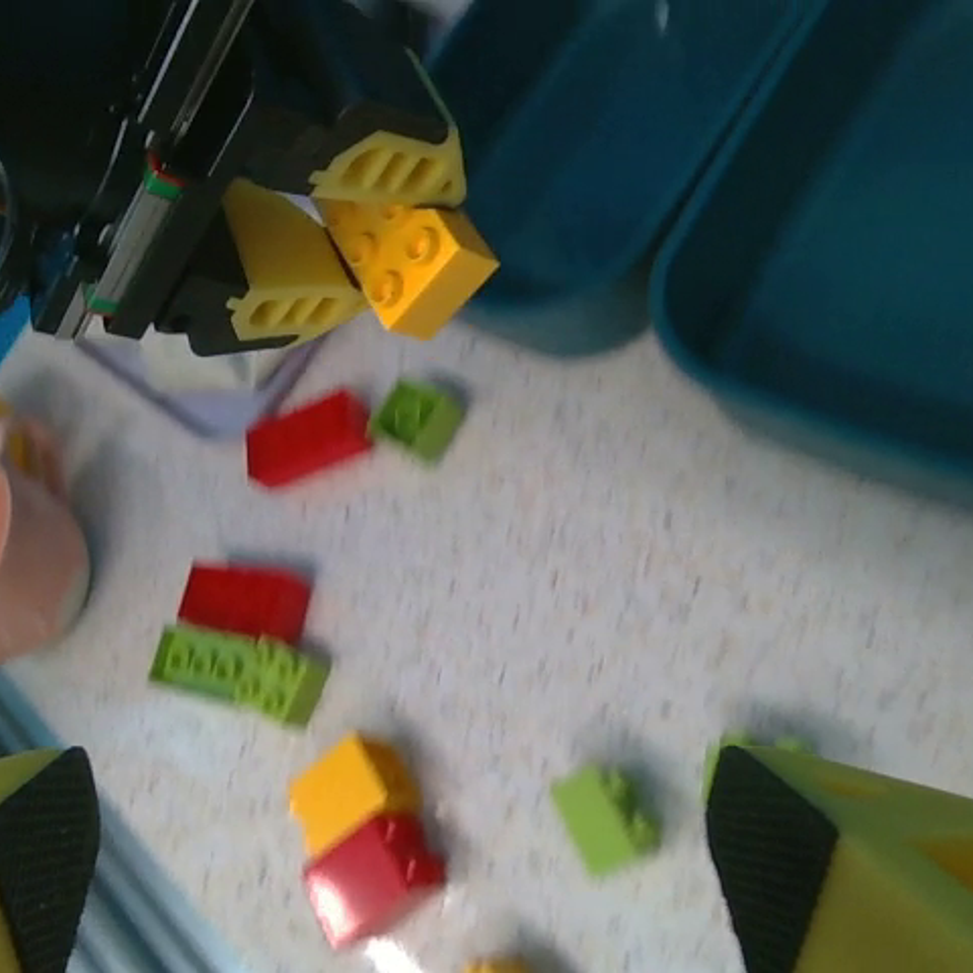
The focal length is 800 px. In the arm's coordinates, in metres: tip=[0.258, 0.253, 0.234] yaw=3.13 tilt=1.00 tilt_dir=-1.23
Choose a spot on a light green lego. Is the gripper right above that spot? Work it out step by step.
Light green lego: pixel (611, 832)
Spot straight below the gripper: (711, 844)
Gap right in the picture ≈ -0.026 m
Gap up in the picture ≈ 0.004 m
Picture right, in the arm's axes = (cos(yaw), sin(yaw)) = (cos(3.13), sin(3.13)) = (-1.000, 0.012)
Picture up, in the arm's axes = (-sin(yaw), cos(yaw)) = (-0.012, -1.000)
Move = gap right · picture right + gap up · picture up = -0.026 · (-1.000, 0.012) + 0.004 · (-0.012, -1.000) = (0.026, -0.004) m
Target = tip + move = (0.258, 0.253) + (0.026, -0.004) = (0.284, 0.249) m
Distance to move = √(0.026² + (-0.004)²) = 0.026 m
Lined up (within 0.02 m)? 0.026 ≥ 0.02, so no
